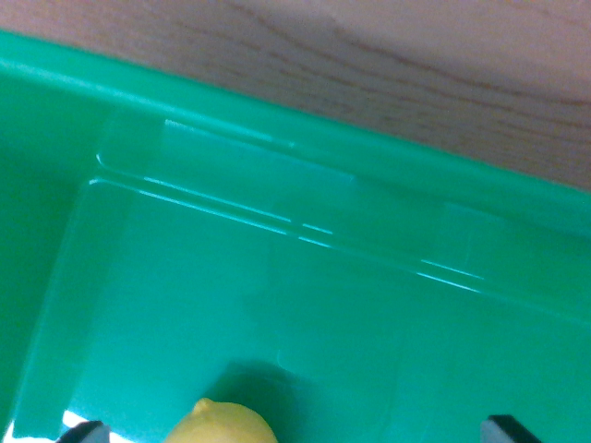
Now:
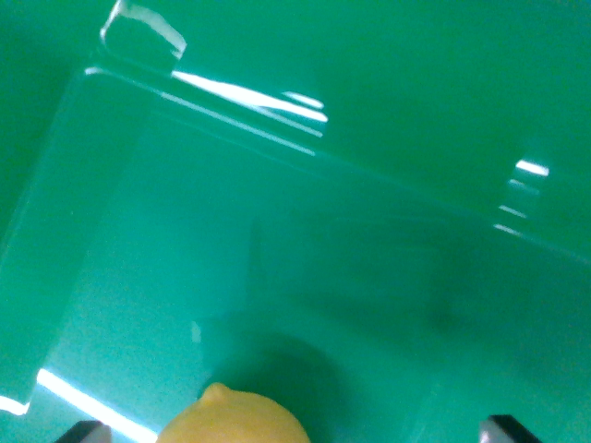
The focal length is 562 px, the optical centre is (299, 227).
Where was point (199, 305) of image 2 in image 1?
[188, 343]
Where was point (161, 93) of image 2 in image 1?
[145, 192]
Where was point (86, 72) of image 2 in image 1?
[90, 182]
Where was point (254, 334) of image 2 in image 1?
[230, 360]
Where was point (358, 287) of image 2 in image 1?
[302, 318]
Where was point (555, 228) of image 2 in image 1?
[433, 262]
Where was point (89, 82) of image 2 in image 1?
[93, 188]
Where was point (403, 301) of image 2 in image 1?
[334, 325]
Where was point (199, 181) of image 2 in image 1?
[179, 252]
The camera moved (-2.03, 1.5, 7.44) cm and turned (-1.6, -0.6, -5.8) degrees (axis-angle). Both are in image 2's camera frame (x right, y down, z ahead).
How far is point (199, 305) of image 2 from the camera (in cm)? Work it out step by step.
In image 1: (188, 343)
Lens distortion: small
Without the rotation = (188, 343) rotated by (1.6, 0.6, 5.8) degrees = (184, 315)
Shift in x = 184 - 199 = -15 px
Pixels from centre = 184 - 299 = -115 px
Depth = (focal length * move right - pixels from centre * move ahead) / shift = (562 * (-2.03) - (-115) * 7.44) / (-15) = (-1140.86 - (-855.6)) / (-15) = -285.26 / (-15) = 19.0 cm
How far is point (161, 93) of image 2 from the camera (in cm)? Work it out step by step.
In image 1: (145, 192)
Lens distortion: small
Without the rotation = (145, 192) rotated by (1.6, 0.6, 5.8) degrees = (156, 161)
Shift in y = 161 - 93 = 68 px
Pixels from centre = 161 - 227 = -66 px
Depth = (focal length * move down - pixels from centre * move ahead) / shift = (562 * 1.5 - (-66) * 7.44) / 68 = (843 - (-491.04)) / 68 = 1334.04 / 68 = 19.6 cm
